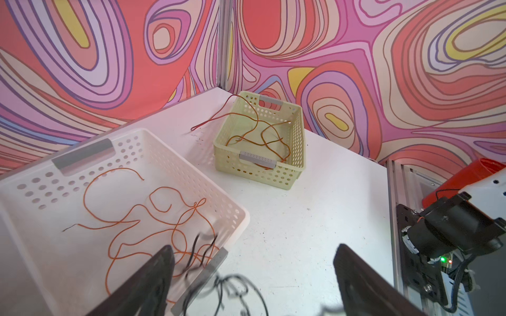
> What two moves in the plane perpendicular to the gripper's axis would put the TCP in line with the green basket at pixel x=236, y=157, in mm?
The in-plane displacement from the gripper axis to the green basket at pixel x=236, y=157 amounts to 36mm left and 89mm down.
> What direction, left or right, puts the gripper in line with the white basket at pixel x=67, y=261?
To grasp the white basket at pixel x=67, y=261, the jaws have to slide left.
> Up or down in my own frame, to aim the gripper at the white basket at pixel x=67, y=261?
For pointing at the white basket at pixel x=67, y=261, the required vertical shift in the gripper's frame is down.
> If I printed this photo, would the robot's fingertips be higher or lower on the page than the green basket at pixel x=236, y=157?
The robot's fingertips are lower in the photo.
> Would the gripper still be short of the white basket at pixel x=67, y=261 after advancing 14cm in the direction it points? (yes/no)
No.
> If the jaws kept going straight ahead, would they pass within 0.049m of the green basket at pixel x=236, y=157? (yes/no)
No.
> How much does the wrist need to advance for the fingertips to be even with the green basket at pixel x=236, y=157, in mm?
Measured along the approach axis, the fingertips are short of the green basket at pixel x=236, y=157 by 282mm.
